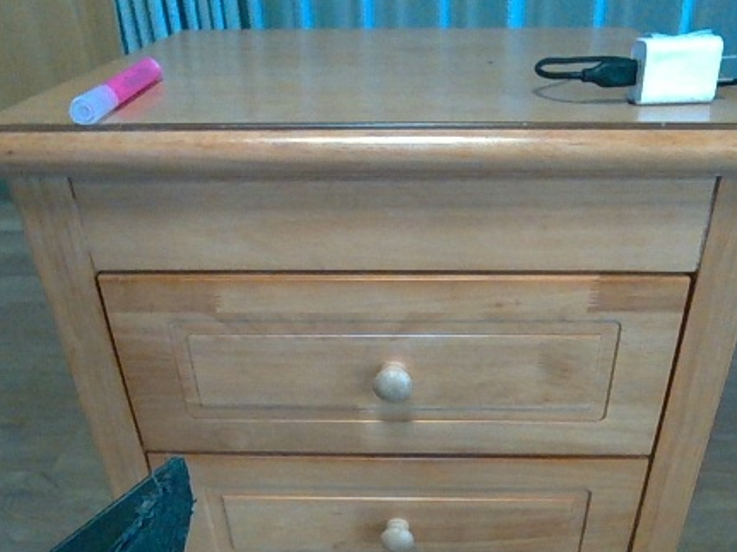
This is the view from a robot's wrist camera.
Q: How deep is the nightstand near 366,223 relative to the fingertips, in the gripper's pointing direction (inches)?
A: 12.0 in
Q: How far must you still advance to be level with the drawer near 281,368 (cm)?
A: 30.8 cm
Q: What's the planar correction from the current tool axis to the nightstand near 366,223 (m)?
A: 0.031 m to the left, 0.082 m down
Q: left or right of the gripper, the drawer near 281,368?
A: left
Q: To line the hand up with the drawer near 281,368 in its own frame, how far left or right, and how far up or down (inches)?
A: 3.6 in to the left, 7.4 in down
